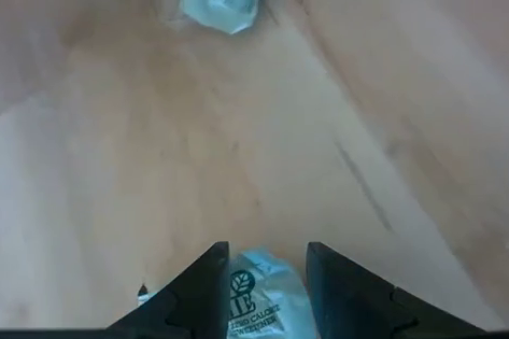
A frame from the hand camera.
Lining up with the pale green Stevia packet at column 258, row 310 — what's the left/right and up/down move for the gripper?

Adjust 0.4 cm left and 1.3 cm down.

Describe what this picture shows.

A dark two-fingered gripper is positioned around a pale green printed packet on a light wooden surface, with another pale green item at the top edge.

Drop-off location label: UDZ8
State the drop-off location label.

The drop-off location label is UDZ8.

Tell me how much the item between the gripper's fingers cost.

Can't tell from a photo.

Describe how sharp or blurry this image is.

The image is rather soft and blurry, with little fine detail.

